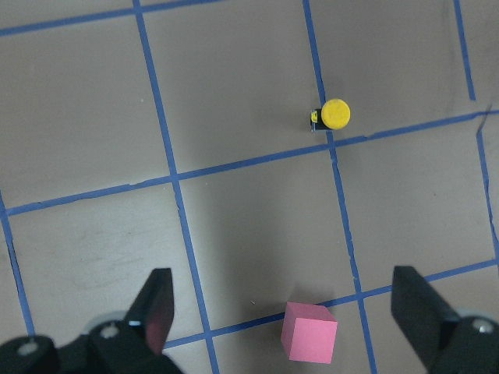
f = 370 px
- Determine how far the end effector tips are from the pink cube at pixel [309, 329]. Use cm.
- 37.0 cm.
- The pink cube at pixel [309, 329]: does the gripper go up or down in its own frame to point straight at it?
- Down.
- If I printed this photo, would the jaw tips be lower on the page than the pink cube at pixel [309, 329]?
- No.
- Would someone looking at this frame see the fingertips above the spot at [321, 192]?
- No.
